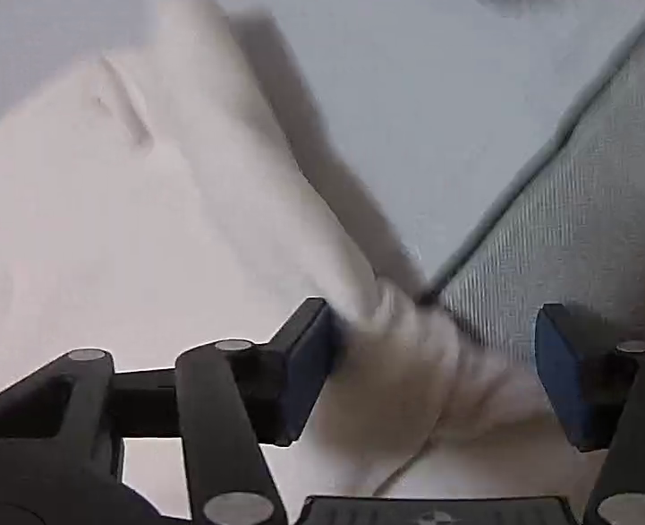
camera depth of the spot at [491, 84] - 19 cm
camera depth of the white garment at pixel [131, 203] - 25 cm
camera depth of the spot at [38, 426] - 9 cm
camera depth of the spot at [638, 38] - 17 cm
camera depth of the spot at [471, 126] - 19 cm
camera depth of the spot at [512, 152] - 18 cm
